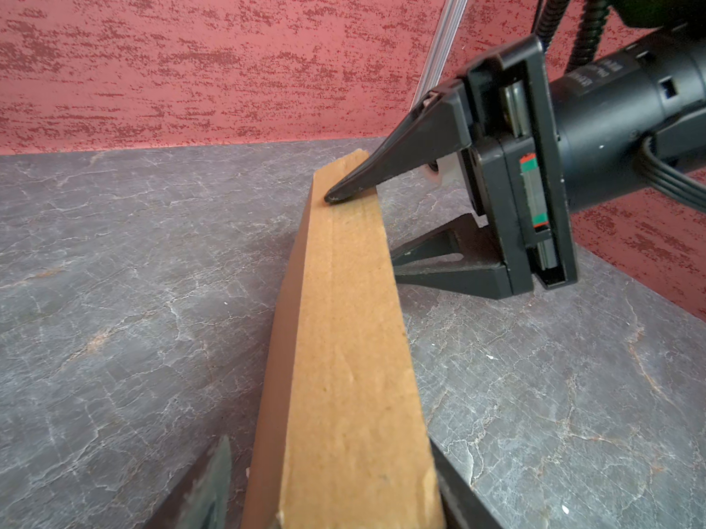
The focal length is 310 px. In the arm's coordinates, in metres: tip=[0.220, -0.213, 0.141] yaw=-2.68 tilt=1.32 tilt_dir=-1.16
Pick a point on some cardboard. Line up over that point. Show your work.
Cardboard: pixel (342, 476)
Spot straight below the gripper: (316, 453)
Offset right in the picture ≈ 0.001 m
Offset up in the picture ≈ -0.013 m
Picture right, in the arm's axes = (cos(yaw), sin(yaw)) = (cos(-2.68), sin(-2.68)) = (-0.895, -0.445)
Picture up, in the arm's axes = (-sin(yaw), cos(yaw)) = (0.445, -0.895)
Move = offset right × picture right + offset up × picture up = 0.001 × (-0.895, -0.445) + (-0.013) × (0.445, -0.895) = (-0.007, 0.011) m
New position = tip + move = (0.220, -0.213) + (-0.007, 0.011) = (0.213, -0.202) m
Length of the move = √((-0.007)² + 0.011²) = 0.013 m
Lined up before the move (within 0.02 m)? 0.013 < 0.02, so yes
